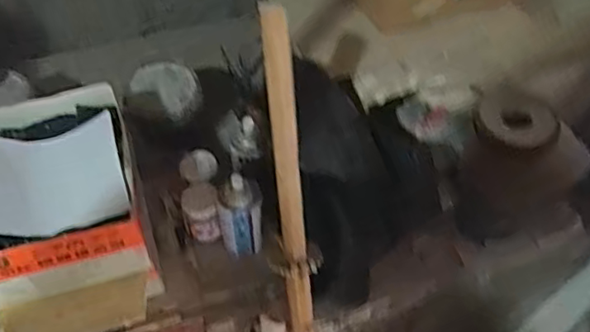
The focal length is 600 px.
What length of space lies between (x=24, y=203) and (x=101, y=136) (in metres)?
0.142

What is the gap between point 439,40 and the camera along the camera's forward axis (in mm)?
854

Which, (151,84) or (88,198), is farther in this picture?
(151,84)

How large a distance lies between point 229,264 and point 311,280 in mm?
190

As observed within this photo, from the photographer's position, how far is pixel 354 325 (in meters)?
0.932

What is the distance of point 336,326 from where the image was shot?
0.913 m

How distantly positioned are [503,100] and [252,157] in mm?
372

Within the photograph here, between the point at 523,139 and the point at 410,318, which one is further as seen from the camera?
the point at 410,318

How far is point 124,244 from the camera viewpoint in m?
0.734

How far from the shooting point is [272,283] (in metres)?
0.870

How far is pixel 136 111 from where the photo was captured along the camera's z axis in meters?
0.962

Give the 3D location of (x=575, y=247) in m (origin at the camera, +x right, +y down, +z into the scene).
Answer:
(0.447, 0.130, 0.953)

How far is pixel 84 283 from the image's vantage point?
751mm

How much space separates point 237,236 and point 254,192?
78mm

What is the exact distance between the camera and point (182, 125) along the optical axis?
3.222 ft

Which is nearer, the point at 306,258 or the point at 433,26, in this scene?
the point at 306,258

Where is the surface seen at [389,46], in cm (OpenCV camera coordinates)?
(13.7, -17.2, 86.4)

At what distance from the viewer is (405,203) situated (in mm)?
797

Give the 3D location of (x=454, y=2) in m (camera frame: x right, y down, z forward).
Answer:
(0.225, -0.231, 0.843)

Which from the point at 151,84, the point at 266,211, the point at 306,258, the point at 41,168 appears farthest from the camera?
the point at 151,84

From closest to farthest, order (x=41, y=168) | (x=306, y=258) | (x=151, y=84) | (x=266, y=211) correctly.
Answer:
(x=306, y=258)
(x=41, y=168)
(x=266, y=211)
(x=151, y=84)

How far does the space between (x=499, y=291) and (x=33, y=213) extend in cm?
74.7

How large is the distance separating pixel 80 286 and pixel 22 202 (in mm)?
175
